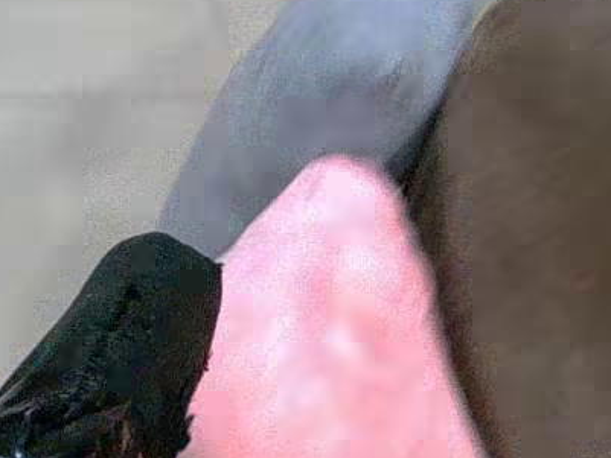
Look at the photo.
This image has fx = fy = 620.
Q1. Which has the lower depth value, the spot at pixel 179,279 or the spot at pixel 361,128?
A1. spot at pixel 179,279

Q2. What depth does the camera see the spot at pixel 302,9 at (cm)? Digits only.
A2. 32.0

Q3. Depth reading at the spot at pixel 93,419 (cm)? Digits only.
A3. 6.4

